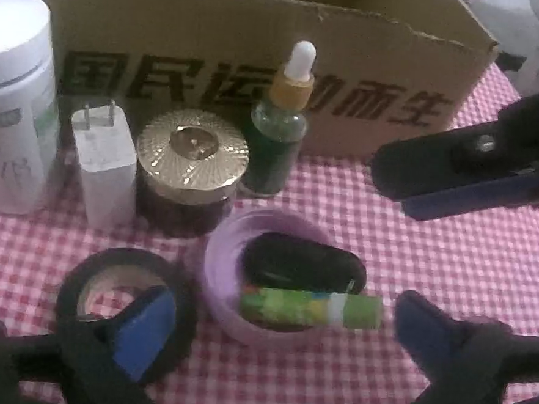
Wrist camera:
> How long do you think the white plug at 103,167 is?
Roughly 62 millimeters
